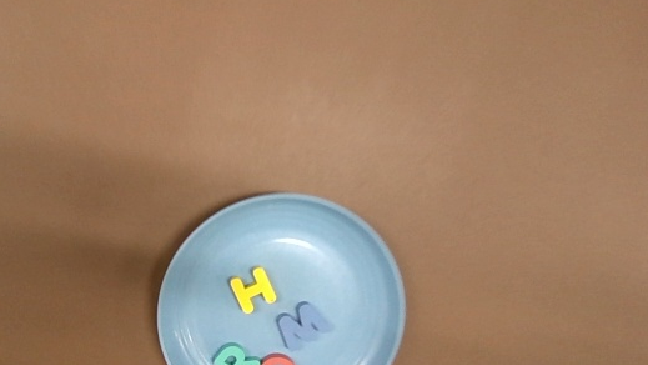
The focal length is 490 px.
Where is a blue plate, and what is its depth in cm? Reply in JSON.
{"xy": [328, 313], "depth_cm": 40.2}
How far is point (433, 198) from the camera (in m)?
0.41
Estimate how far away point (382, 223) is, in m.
0.41
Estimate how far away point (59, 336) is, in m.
0.40
